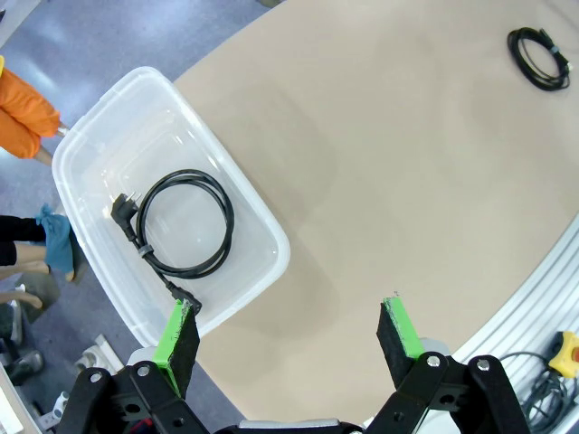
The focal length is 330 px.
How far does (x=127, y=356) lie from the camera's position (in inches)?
53.97

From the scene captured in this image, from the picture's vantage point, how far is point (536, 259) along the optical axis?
1.297ft

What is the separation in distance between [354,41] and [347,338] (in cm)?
44.8

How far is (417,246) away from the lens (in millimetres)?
421

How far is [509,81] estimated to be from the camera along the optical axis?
0.422m

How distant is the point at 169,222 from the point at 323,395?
330mm

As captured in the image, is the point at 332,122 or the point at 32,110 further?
the point at 32,110

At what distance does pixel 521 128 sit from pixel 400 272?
30.9cm

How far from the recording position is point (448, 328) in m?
0.405

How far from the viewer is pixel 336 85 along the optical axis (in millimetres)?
456

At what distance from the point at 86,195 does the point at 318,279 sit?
13.83 inches

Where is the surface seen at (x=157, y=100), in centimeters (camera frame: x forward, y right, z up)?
(43.1, -19.1, 17.8)

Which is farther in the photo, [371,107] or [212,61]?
[212,61]

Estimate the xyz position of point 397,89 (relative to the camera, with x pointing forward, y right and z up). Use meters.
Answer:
(0.444, 0.162, 0.199)

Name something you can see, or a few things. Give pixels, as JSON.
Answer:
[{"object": "clear plastic bin", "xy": [267, 237]}]

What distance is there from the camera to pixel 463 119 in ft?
1.402

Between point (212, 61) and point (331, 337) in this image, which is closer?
point (331, 337)

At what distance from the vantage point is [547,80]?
40.0cm
